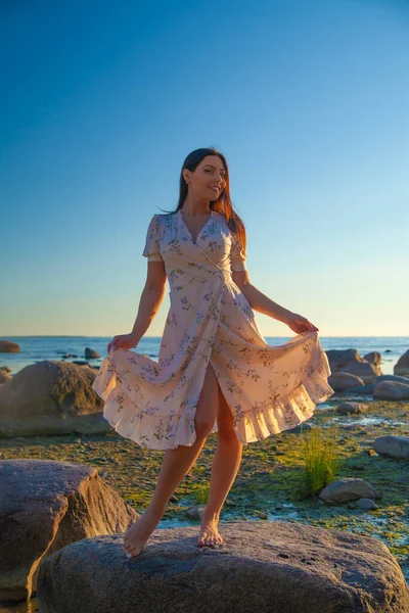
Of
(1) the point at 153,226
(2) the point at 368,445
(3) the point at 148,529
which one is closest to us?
(3) the point at 148,529

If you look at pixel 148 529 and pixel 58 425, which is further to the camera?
pixel 58 425

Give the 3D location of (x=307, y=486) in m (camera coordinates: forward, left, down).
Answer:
(5.72, -0.95, 1.66)

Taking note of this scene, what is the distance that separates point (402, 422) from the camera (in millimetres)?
10578

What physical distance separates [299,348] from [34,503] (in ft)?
6.25

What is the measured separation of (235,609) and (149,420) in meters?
1.09

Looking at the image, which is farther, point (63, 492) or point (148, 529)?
point (63, 492)

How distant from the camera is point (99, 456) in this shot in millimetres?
7547

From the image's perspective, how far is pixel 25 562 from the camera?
386cm

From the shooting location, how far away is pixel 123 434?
3.64 m

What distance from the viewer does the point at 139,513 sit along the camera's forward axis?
202 inches

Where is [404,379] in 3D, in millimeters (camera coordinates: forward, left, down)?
(15969, -5136, 1878)

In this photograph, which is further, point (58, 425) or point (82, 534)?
point (58, 425)

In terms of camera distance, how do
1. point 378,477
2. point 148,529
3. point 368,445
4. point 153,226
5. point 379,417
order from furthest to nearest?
point 379,417, point 368,445, point 378,477, point 153,226, point 148,529

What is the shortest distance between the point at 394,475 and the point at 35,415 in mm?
4960

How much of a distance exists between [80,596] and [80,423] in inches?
223

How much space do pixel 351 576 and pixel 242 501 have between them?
260 cm

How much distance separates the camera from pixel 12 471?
161 inches

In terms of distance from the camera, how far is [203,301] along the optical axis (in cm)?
363

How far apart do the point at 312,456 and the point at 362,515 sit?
2.70 ft

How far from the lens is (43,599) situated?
3561 millimetres

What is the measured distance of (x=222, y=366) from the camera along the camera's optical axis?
3.60 meters

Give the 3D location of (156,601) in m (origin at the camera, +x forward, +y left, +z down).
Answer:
(3.08, 0.24, 1.46)
